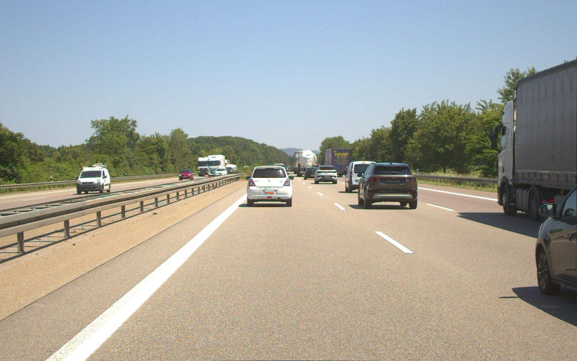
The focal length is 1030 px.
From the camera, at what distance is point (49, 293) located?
12322 millimetres

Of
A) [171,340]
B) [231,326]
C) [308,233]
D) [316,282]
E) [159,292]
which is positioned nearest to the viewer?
[171,340]

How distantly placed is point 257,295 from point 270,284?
1155 millimetres

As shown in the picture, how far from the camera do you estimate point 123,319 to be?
417 inches

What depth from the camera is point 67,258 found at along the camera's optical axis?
1682cm

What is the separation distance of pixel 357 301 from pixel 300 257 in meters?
5.49

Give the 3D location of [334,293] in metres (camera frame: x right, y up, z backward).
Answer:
(0.58, -1.38, -12.30)

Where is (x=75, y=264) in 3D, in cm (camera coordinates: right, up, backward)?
(-324, -134, -1582)

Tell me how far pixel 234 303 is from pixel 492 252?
314 inches

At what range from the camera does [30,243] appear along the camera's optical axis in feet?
58.6

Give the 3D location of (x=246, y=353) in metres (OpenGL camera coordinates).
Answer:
(-0.33, -1.44, -8.41)

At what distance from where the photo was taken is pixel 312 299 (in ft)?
38.7

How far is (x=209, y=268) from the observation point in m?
15.4

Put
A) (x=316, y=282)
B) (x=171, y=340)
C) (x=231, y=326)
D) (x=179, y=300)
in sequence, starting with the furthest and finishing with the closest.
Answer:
(x=316, y=282), (x=179, y=300), (x=231, y=326), (x=171, y=340)

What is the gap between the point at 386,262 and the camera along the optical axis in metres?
16.4

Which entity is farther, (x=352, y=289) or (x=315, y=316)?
(x=352, y=289)

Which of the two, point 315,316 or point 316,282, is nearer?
point 315,316

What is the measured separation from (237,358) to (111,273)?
6.74 metres

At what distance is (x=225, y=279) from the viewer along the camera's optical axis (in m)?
13.8

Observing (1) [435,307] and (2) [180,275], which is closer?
(1) [435,307]

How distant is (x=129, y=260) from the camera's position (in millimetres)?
16511

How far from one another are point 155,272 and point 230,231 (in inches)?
349

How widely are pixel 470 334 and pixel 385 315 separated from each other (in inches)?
49.6
